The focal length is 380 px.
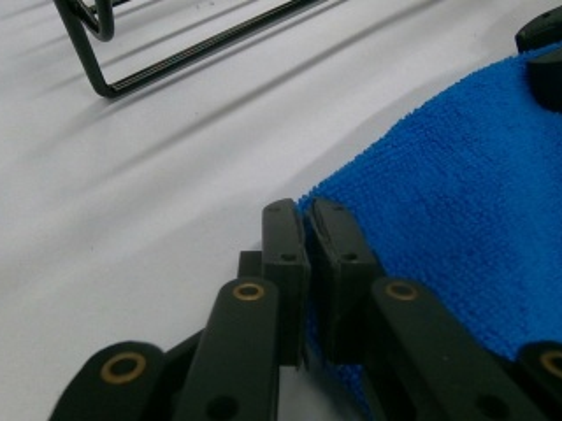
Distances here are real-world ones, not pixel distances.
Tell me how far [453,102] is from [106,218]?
0.110 m

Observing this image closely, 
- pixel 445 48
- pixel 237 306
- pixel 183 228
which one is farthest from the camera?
pixel 445 48

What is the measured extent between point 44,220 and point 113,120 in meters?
0.039

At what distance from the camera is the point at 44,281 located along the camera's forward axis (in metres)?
0.100

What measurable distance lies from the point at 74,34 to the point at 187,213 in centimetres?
5.7

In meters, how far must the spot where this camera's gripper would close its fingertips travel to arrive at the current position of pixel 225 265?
0.023

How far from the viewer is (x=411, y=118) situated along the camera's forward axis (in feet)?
0.373

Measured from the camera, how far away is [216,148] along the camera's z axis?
0.410 feet

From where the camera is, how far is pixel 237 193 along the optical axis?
0.120 m

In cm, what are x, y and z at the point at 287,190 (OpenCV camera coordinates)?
(0.2, -0.7, 12.4)

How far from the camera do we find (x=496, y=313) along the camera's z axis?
0.297ft

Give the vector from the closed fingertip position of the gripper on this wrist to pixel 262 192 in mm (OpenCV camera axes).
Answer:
(-10, -13, 8)

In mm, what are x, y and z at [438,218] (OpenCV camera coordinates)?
(40, 2, 99)

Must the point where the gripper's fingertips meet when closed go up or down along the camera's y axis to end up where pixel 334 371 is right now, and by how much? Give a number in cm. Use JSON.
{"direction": "down", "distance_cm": 3.1}

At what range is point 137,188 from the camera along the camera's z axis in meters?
0.115

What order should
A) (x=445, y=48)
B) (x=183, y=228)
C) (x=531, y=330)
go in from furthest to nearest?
(x=445, y=48) → (x=183, y=228) → (x=531, y=330)

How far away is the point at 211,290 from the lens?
0.107 m

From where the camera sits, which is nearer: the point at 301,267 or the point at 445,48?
the point at 301,267

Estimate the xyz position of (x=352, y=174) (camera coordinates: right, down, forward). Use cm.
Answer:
(1.9, -1.0, 10.3)

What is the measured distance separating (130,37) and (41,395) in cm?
11.8

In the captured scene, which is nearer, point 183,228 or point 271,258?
point 271,258

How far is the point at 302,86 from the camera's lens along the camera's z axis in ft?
0.466

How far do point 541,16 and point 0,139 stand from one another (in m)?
0.200

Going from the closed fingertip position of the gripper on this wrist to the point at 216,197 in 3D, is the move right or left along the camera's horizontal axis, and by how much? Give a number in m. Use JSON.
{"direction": "left", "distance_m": 0.024}

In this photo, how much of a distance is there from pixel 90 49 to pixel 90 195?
42mm

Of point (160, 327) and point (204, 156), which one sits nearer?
point (160, 327)

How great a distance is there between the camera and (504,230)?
3.95 inches
